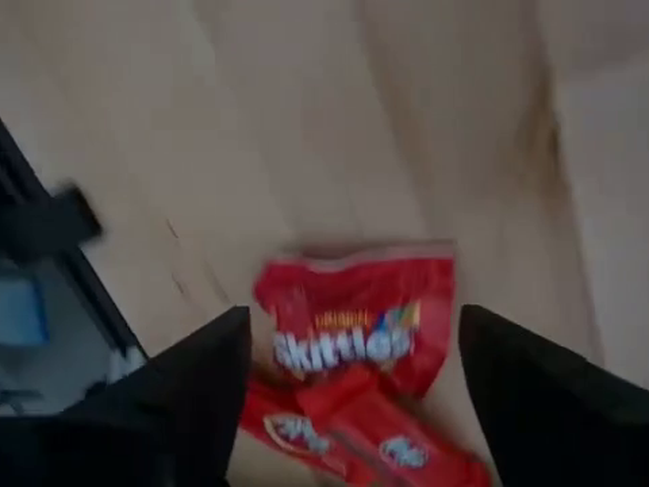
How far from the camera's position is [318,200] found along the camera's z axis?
15.5cm

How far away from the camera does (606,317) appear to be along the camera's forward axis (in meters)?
0.15

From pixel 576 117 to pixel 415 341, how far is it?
0.08 m

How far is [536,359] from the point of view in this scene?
0.07 m

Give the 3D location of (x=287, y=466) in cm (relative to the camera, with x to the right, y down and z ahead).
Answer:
(-1.9, 11.4, 22.4)

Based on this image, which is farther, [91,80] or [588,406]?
[91,80]

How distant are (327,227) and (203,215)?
0.163ft

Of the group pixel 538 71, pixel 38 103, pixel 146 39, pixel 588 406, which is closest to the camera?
pixel 588 406

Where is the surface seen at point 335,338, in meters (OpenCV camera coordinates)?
(0.004, 0.034, 0.157)

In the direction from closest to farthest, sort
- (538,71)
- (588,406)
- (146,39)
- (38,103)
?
(588,406), (538,71), (146,39), (38,103)

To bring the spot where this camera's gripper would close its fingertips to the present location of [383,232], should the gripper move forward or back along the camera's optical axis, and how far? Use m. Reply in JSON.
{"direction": "forward", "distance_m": 0.044}

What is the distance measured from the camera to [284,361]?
0.547 ft

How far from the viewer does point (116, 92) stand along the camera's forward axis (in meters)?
0.16

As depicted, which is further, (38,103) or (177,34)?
(38,103)

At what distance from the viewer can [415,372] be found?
0.524 ft

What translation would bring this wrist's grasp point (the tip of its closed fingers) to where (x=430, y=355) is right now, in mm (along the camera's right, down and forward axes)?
(31, 20, 46)

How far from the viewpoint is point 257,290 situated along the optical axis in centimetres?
16.4

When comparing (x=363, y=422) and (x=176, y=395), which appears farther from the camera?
(x=363, y=422)

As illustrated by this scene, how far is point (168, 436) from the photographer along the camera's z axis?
0.06 meters

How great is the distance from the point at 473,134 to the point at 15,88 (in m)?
0.17

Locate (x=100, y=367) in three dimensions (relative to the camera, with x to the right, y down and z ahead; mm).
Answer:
(-118, 65, 226)

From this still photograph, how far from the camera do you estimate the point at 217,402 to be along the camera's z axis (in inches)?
3.06

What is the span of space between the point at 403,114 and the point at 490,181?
0.03 m

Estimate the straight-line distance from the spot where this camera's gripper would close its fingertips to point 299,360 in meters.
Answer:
0.06

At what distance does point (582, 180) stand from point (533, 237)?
2.2cm

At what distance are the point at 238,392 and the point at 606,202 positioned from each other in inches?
4.60

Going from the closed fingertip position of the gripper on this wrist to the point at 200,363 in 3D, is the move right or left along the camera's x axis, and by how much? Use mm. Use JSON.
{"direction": "left", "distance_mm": 27}
